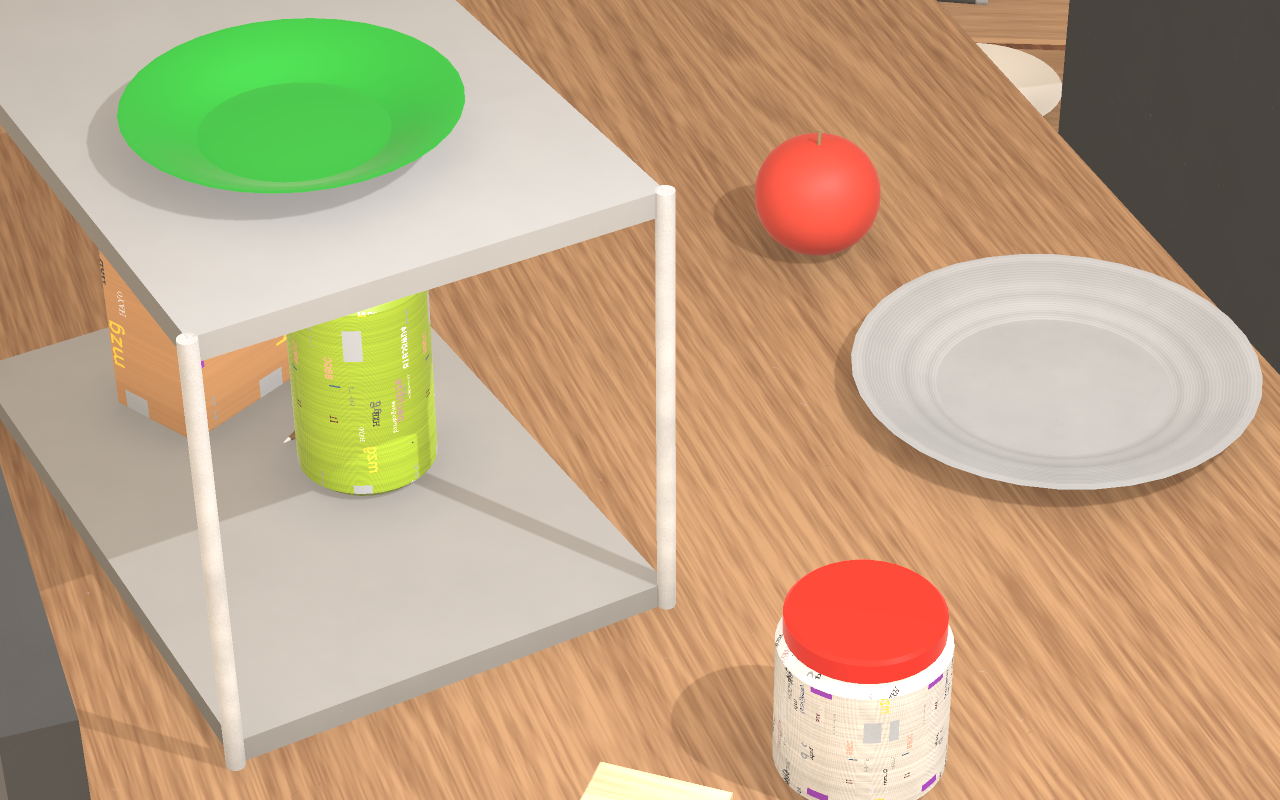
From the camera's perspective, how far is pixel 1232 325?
182.8cm

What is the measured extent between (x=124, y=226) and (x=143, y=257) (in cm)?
3.1

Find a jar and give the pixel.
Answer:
[862,683]

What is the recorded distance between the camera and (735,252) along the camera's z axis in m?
1.93

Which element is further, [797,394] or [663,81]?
[663,81]

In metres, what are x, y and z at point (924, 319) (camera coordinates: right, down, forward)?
(0.174, -0.049, 1.848)

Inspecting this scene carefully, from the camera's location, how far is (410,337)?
1651mm

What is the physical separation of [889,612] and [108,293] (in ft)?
1.70

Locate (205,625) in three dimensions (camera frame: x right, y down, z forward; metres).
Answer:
(-0.232, 0.120, 1.613)

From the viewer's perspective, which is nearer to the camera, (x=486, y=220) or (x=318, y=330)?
(x=486, y=220)

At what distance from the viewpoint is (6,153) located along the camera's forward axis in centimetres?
203.7

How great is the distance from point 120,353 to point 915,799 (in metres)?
0.55

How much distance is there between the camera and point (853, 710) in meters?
1.47

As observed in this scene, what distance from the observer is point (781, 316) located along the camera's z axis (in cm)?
187.2

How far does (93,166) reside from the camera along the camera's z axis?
1.52m

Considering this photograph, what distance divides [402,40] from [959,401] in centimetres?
42.3

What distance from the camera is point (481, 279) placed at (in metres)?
1.91

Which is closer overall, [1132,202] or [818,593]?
[818,593]
